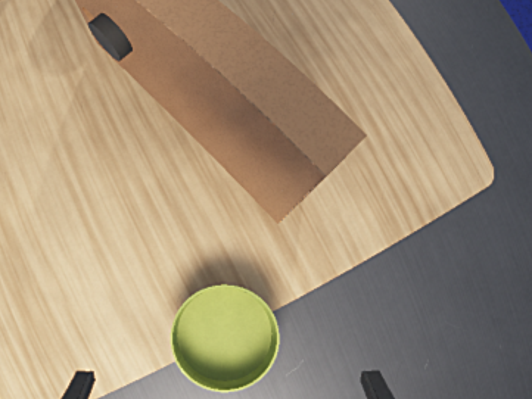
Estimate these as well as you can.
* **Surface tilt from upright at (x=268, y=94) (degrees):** 90 deg
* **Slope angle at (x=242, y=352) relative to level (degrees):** 0 deg
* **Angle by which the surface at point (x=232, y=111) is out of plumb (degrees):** 0 deg
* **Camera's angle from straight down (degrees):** 13 deg
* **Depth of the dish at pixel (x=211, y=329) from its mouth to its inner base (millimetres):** 21 millimetres
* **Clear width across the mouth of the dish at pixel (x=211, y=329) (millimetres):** 63 millimetres
